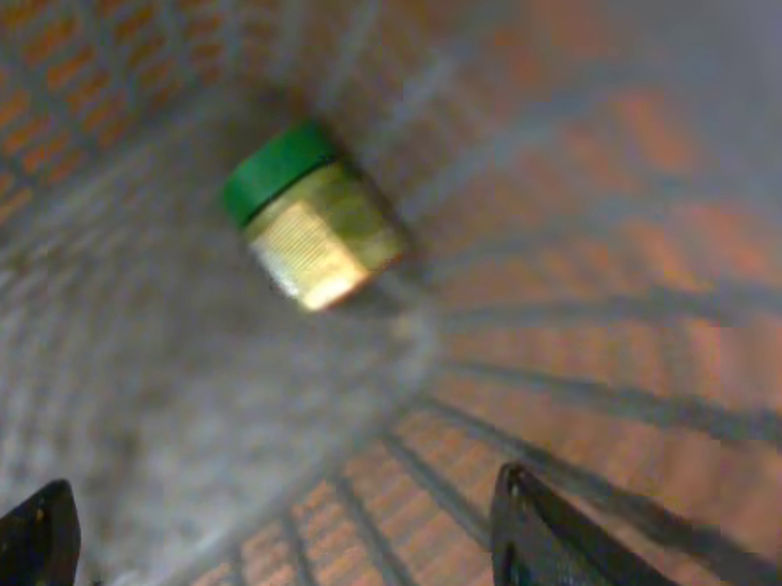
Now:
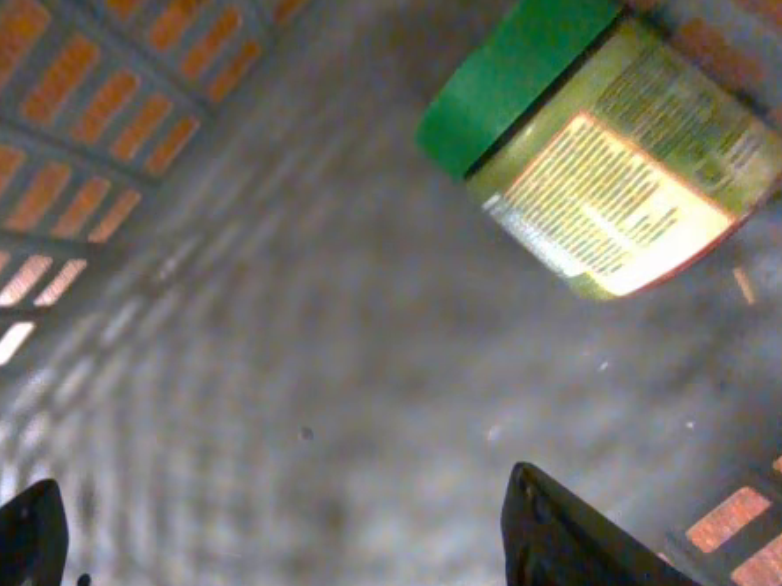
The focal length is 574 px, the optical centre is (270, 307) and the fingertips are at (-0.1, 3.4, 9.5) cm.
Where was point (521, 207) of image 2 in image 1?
[268, 249]
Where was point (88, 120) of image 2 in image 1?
out of view
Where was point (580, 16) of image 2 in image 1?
[310, 149]
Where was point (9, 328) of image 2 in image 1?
out of view
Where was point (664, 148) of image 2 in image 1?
[336, 231]
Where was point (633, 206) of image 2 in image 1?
[320, 258]
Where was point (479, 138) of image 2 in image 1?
[251, 203]
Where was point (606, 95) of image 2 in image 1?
[313, 196]
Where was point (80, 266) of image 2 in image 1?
out of view
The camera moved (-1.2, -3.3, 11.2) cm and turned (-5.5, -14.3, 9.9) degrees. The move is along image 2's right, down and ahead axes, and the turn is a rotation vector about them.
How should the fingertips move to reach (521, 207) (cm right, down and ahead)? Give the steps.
Match in image 1: (268, 249)
Lens distortion: small
Corrected for the turn = (268, 249) rotated by (5.5, 14.3, -9.9) degrees = (399, 179)
Shift in x = 399 - 521 = -122 px
Pixels from centre = 399 - 270 = 129 px
Depth = (focal length * move right - pixels from centre * move ahead) / shift = (574 * (-1.2) - 129 * 11.2) / (-122) = (-688.8 - 1444.8) / (-122) = -2133.6 / (-122) = 17.5 cm
Right of the camera = (x - centre x) * depth / focal length = (521 - 270) * 17.5 / 574 = 7.7 cm
Down from the camera = (y - centre y) * depth / focal length = (207 - 307) * 17.5 / 574 = -3.0 cm
Offset = (right, down, depth) - fingertips = (7.7, -3.0, 17.5) - (-0.1, 3.4, 9.5) = (7.8, -6.4, 8.0) cm
Would the fingertips close on that exact spot? no
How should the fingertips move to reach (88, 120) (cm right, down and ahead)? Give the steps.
Match in image 1: out of view, so can't triangulate
Depth: about 17.3 cm
Right of the camera = (x - centre x) * depth / focal length = (88 - 270) * 17.3 / 574 = -5.5 cm
Down from the camera = (y - centre y) * depth / focal length = (120 - 307) * 17.3 / 574 = -5.6 cm
Offset = (right, down, depth) - fingertips = (-5.5, -5.6, 17.3) - (-0.1, 3.4, 9.5) = (-5.4, -9.0, 7.8) cm
Would the fingertips close on that exact spot? no
